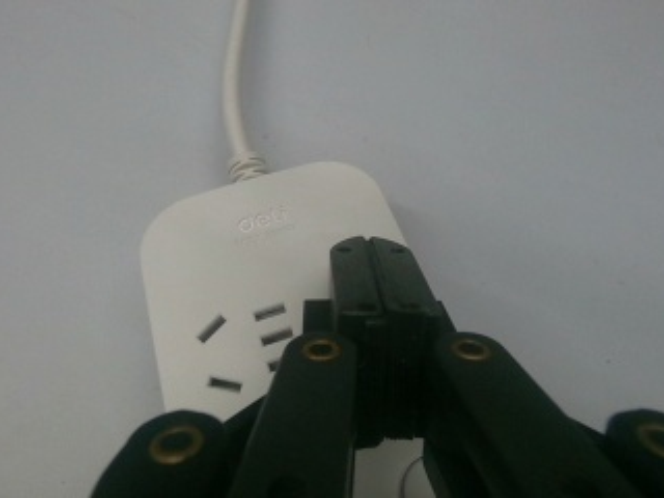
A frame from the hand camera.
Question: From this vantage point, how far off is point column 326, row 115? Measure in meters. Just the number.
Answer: 0.180

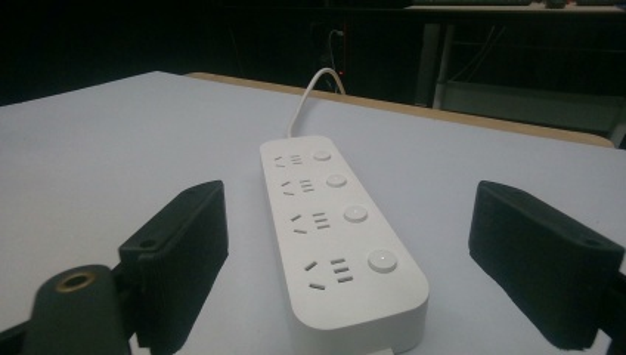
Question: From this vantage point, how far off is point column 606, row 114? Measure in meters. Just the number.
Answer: 1.426

